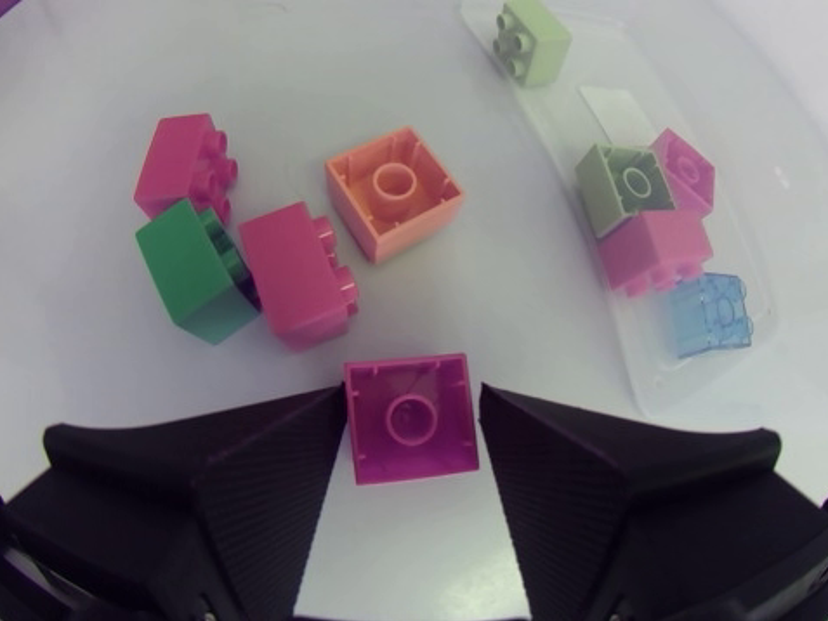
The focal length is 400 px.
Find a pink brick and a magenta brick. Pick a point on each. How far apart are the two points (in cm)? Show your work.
Pink brick: pixel (304, 287), depth ≈ 9.2 cm
Magenta brick: pixel (412, 427), depth ≈ 11.2 cm
Difference in the image plane ≈ 4.8 cm
Depth difference = 11.2 - 9.2 = 2.0 cm
Straight-line distance = √(difference in the image plane² + depth difference²) = √(4.8² + 2.0²) = 5.2 cm
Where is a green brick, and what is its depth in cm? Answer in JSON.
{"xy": [193, 259], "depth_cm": 8.9}
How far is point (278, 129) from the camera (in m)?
0.14
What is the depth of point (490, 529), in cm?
11.0
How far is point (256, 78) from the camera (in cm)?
14.7
